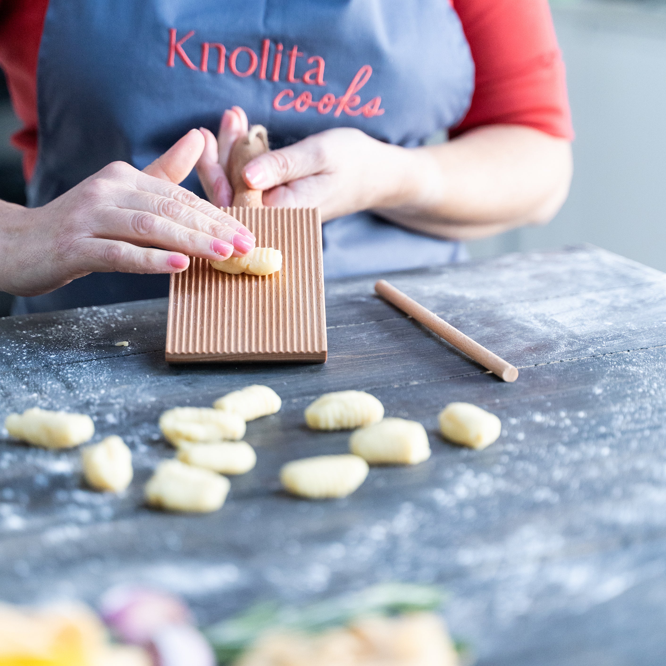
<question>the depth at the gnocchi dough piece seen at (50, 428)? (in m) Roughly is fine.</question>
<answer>The gnocchi dough piece seen at (50, 428) is at a depth of 0.45 m.</answer>
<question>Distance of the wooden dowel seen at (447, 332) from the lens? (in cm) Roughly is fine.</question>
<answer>The wooden dowel seen at (447, 332) is at a depth of 55 cm.</answer>
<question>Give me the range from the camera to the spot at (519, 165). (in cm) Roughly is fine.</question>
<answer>The distance between the lens and the spot at (519, 165) is 76 cm.</answer>
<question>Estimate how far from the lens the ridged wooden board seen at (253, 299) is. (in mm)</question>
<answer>Relative to the camera, the ridged wooden board seen at (253, 299) sits at a depth of 538 mm.</answer>
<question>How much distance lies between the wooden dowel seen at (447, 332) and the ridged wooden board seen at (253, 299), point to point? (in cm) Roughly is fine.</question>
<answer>In the real scene, the wooden dowel seen at (447, 332) and the ridged wooden board seen at (253, 299) are separated by 10 cm, point to point.</answer>
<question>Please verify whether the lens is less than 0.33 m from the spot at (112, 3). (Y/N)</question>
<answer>N</answer>
